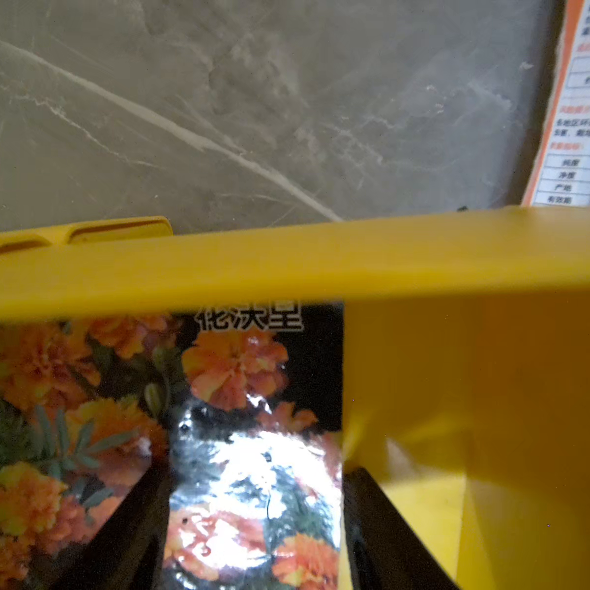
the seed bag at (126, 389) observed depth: 0.099 m.
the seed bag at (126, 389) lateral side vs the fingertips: Left.
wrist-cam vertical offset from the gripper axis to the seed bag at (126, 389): 0.020 m up.
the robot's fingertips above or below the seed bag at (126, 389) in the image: Below.
